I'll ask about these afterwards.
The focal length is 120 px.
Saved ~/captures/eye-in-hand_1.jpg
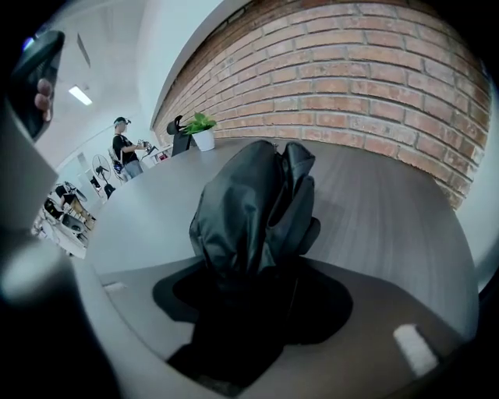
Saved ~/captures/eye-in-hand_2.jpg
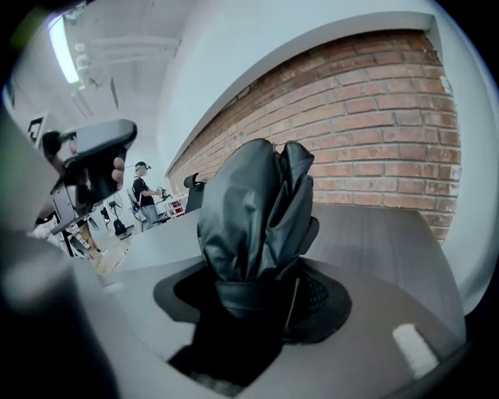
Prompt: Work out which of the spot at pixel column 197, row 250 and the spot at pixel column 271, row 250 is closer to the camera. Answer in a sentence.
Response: Looking at the spot at pixel column 197, row 250 and the spot at pixel column 271, row 250, what sits nearer the lens is the spot at pixel column 271, row 250.

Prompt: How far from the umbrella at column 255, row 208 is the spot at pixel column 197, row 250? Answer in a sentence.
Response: The straight-line distance between the spot at pixel column 197, row 250 and the umbrella at column 255, row 208 is 37.9 centimetres.

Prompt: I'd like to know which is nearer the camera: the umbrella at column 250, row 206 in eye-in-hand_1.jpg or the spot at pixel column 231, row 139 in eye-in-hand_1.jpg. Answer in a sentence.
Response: Of the umbrella at column 250, row 206 in eye-in-hand_1.jpg and the spot at pixel column 231, row 139 in eye-in-hand_1.jpg, the one in front from the camera's view is the umbrella at column 250, row 206 in eye-in-hand_1.jpg.

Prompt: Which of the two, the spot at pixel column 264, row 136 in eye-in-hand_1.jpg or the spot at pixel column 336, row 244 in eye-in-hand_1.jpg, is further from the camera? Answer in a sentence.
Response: Comparing the spot at pixel column 336, row 244 in eye-in-hand_1.jpg and the spot at pixel column 264, row 136 in eye-in-hand_1.jpg, the more distant object is the spot at pixel column 264, row 136 in eye-in-hand_1.jpg.

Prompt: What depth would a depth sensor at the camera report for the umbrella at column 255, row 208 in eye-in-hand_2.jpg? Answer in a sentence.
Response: The estimated depth of the umbrella at column 255, row 208 in eye-in-hand_2.jpg from the camera is 7.5 centimetres.

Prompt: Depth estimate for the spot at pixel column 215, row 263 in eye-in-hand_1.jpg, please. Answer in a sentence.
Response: The distance from the camera to the spot at pixel column 215, row 263 in eye-in-hand_1.jpg is 7.7 centimetres.

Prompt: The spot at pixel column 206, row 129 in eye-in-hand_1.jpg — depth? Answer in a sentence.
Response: The photo places the spot at pixel column 206, row 129 in eye-in-hand_1.jpg at a depth of 48.3 centimetres.

